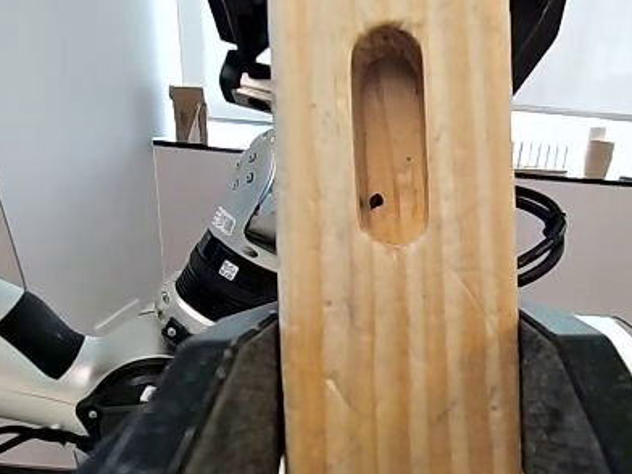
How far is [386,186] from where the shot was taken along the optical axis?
91 mm

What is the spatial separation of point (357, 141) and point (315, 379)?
42 millimetres

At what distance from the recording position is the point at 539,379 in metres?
0.069

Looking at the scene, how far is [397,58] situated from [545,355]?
5.9 centimetres

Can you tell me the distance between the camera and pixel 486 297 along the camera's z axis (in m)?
0.080

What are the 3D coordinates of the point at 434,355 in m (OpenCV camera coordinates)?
(0.020, 0.020, 0.080)

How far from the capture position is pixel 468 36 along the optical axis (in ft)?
0.284

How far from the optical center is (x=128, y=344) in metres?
0.322

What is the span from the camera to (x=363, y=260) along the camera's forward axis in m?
0.084

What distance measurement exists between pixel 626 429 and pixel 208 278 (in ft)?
0.829

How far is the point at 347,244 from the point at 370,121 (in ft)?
0.080

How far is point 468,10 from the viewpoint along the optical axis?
8.6 centimetres

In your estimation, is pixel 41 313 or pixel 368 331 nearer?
pixel 368 331

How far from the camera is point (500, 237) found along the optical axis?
8.2cm

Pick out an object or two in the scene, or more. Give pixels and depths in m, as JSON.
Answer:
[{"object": "slotted leg", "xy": [334, 137], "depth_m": 0.087}]

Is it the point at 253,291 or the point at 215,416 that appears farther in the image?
the point at 253,291

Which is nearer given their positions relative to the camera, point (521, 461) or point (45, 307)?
point (521, 461)

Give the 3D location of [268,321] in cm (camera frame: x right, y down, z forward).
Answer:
(-0.8, 1.4, 8.4)
